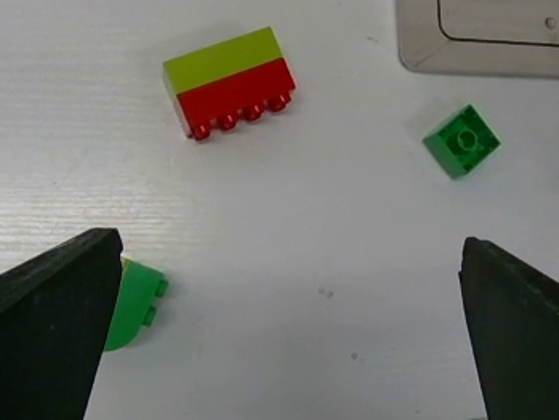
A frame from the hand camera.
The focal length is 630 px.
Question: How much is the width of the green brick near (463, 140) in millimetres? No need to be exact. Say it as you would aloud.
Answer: thirty-seven millimetres

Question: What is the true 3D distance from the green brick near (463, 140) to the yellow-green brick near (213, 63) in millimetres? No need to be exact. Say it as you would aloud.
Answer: one hundred sixty millimetres

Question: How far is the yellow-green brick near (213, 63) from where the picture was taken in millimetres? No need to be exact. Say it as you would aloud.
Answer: three hundred forty millimetres

